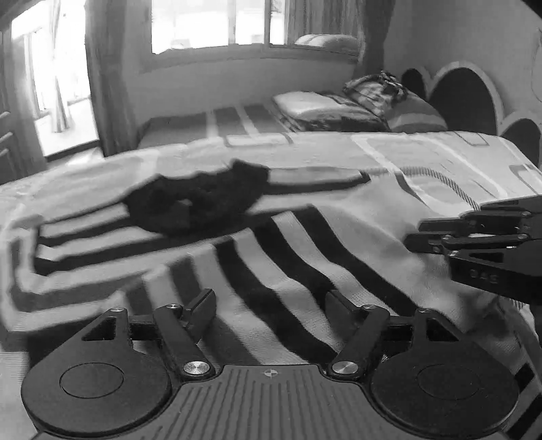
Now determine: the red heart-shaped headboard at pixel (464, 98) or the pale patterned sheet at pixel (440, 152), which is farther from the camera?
It would be the red heart-shaped headboard.
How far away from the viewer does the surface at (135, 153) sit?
That's 34.1 cm.
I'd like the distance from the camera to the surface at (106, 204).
23.6 cm, roughly.
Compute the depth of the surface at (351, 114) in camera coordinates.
Roughly 119.1 cm.
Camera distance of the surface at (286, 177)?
27.8 cm, roughly.
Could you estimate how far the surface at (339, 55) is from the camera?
158.1 cm.
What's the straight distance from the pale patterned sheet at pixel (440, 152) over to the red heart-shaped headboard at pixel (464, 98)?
Straight line: 141.6 cm.
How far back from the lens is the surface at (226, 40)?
Somewhere near 142.7 cm.
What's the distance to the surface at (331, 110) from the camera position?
About 116.3 cm from the camera.
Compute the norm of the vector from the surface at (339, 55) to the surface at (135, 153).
Best guess: 193.5 cm.
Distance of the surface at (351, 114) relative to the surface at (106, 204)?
About 128.2 cm.
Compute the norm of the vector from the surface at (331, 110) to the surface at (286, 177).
About 109.4 cm apart.
